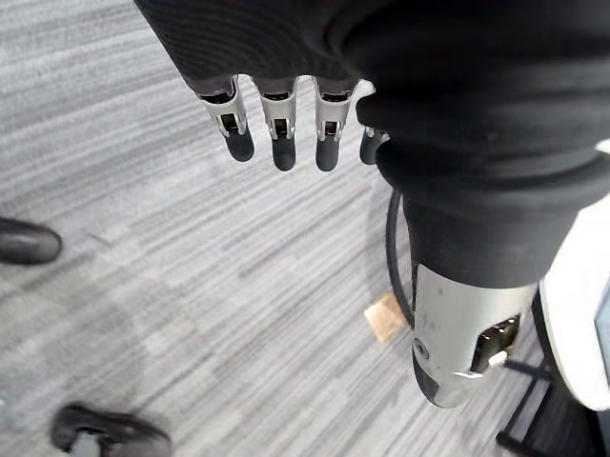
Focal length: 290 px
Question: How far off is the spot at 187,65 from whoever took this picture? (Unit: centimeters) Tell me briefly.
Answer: 8.7cm or so.

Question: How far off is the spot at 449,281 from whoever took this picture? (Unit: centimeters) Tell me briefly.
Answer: 7.2cm or so.

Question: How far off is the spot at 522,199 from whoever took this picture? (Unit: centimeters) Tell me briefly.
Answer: 5.3cm or so.

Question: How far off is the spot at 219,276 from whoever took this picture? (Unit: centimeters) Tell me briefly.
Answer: 55.9cm or so.

